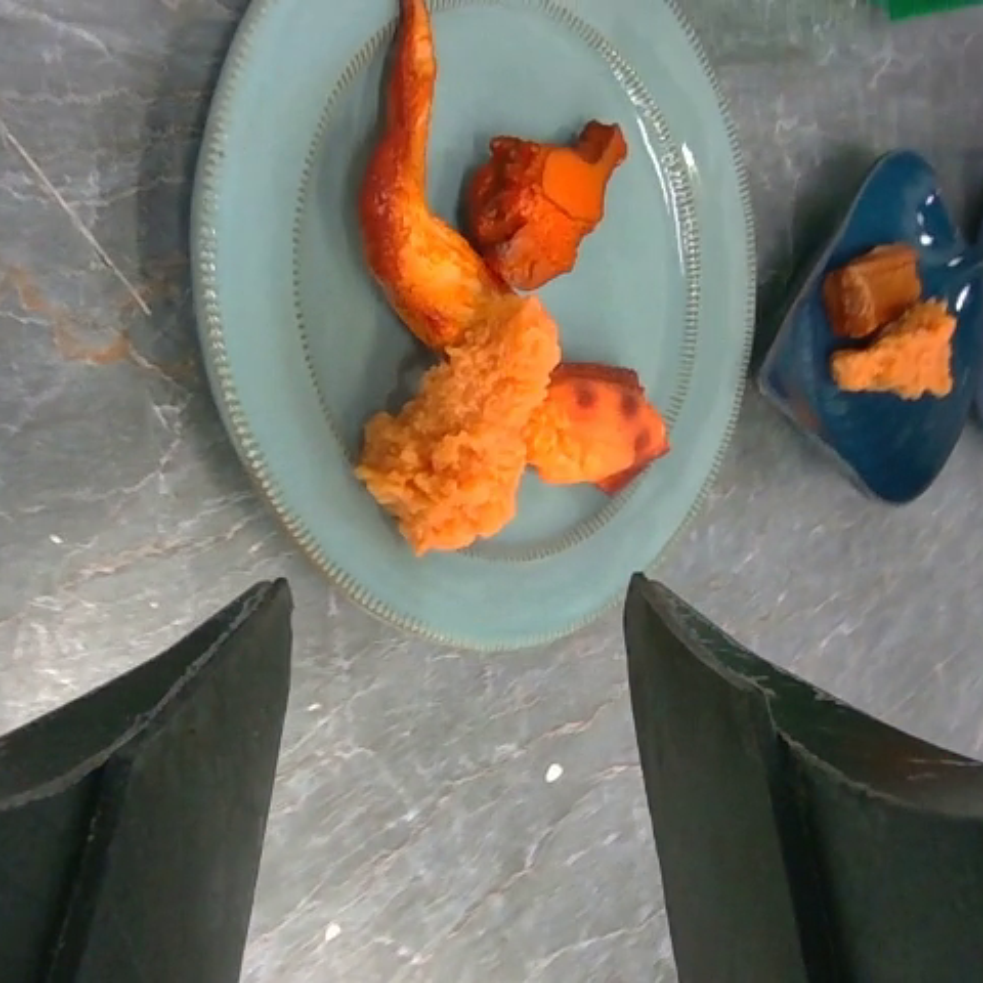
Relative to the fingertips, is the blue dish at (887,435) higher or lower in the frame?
Higher
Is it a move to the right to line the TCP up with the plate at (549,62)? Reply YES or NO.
YES
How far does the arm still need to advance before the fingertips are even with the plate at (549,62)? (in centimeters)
Around 19.3 cm
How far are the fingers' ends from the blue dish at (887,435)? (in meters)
Around 0.356 m
